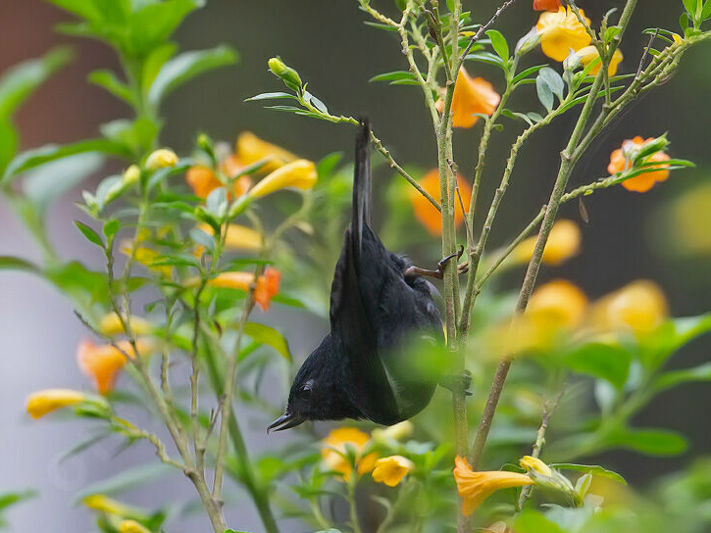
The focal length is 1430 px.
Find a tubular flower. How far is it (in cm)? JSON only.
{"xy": [108, 361], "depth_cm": 52.1}
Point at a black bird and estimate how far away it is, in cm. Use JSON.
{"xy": [368, 326], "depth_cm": 44.4}
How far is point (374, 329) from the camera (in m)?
0.446
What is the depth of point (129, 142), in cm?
50.8
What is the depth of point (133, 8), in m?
0.506
